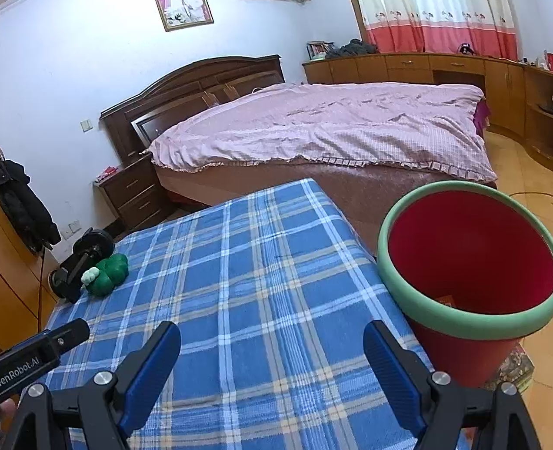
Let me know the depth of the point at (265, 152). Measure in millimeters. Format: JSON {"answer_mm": 1042}
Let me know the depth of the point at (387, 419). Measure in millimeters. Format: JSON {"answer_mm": 145}
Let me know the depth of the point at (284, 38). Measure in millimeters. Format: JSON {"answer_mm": 2823}
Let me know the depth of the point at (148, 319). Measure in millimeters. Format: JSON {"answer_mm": 301}
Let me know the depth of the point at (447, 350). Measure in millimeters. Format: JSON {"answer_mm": 193}
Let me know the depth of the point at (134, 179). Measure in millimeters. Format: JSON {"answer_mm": 1690}
